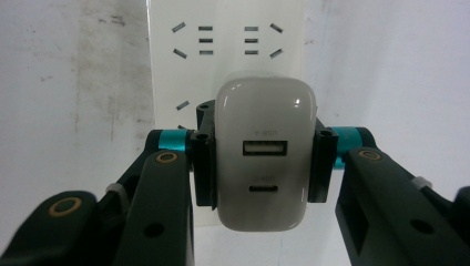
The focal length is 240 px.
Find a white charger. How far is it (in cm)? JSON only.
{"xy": [265, 103], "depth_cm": 8.3}
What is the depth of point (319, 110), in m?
0.177
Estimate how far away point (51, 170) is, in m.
0.164
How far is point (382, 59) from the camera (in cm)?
17.6
